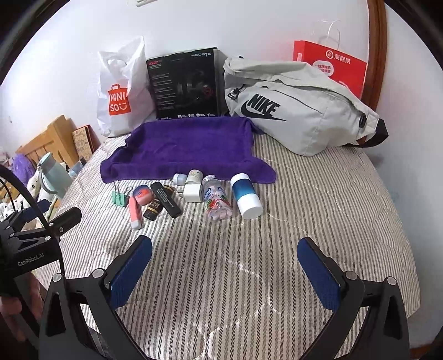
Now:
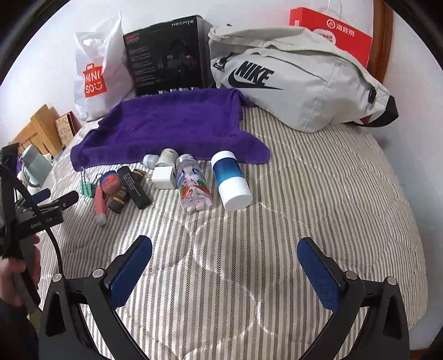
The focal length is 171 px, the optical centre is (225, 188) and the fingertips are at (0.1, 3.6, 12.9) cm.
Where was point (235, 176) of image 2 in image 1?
[250, 193]
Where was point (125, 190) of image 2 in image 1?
[158, 202]
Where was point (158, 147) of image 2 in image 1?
[185, 168]
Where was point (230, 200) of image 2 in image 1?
[246, 211]
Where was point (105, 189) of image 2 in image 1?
[139, 200]
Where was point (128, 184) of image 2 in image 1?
[162, 197]
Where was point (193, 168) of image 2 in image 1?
[217, 186]
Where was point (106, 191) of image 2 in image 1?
[139, 202]
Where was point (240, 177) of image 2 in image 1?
[254, 194]
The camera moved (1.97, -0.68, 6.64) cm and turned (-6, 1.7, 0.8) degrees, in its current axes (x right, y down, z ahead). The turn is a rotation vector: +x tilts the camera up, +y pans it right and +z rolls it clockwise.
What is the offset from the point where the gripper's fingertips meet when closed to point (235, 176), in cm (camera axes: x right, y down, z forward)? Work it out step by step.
Match in image 1: (250, 193)
Lens distortion: small
With the camera's turn undone = (250, 193) rotated by (6, -1.7, -0.8) degrees = (245, 175)
Shift in x = 245 − 235 = 10 px
Pixels from centre = 245 − 225 = 20 px
Depth = (focal length × move right − pixels from centre × move ahead) ÷ shift = (171 × 1.97 − 20 × 6.64) ÷ 10 = (336.87 − 132.8) ÷ 10 = 204.07 ÷ 10 = 20.4 cm
Right of the camera = (x − centre x) × depth ÷ focal length = (235 − 225) × 20.4 ÷ 171 = 1.2 cm
Down from the camera = (y − centre y) × depth ÷ focal length = (176 − 188) × 20.4 ÷ 171 = -1.4 cm
Offset = (right, down, depth) − fingertips = (1.2, -1.4, 20.4) − (0.1, 3.6, 12.9) = (1.1, -5.0, 7.5) cm
Between the fingers? no
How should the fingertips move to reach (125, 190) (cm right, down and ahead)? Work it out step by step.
Match in image 1: (158, 202)
Lens distortion: too large to triangulate
Depth by eye ≈ 22.7 cm
Right of the camera ≈ -15.2 cm
Down from the camera ≈ 0.3 cm
Offset = (right, down, depth) − fingertips = (-15.2, 0.3, 22.7) − (0.1, 3.6, 12.9) = (-15.3, -3.3, 9.8) cm
Between the fingers? no
